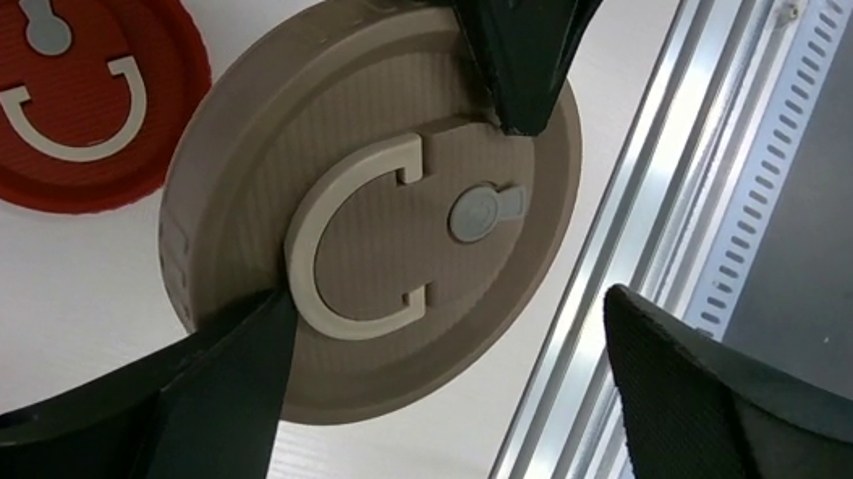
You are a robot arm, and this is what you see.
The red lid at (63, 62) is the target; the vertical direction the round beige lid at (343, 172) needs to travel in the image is up.
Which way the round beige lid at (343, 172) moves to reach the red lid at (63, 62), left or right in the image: left.
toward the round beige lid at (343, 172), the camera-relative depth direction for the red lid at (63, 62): closer
